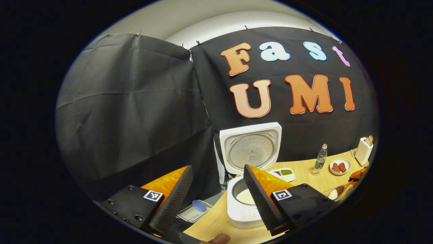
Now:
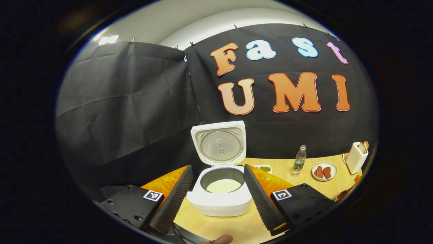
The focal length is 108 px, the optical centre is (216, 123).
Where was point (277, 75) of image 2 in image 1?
[293, 77]
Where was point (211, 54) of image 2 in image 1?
[222, 53]
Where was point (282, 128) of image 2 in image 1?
[299, 130]
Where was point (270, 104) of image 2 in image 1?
[287, 106]
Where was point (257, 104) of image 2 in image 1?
[273, 106]
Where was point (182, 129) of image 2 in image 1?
[191, 135]
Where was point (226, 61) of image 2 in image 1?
[239, 61]
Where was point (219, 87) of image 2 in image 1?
[231, 88]
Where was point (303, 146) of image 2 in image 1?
[324, 145]
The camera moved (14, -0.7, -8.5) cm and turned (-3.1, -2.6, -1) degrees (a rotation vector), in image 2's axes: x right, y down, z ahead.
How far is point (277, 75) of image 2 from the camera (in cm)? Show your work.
Match in image 1: (293, 77)
Lens distortion: too large to triangulate
Depth by eye ≈ 55.4 cm
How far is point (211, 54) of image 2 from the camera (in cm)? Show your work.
Match in image 1: (222, 53)
Lens distortion: too large to triangulate
Depth by eye ≈ 85.5 cm
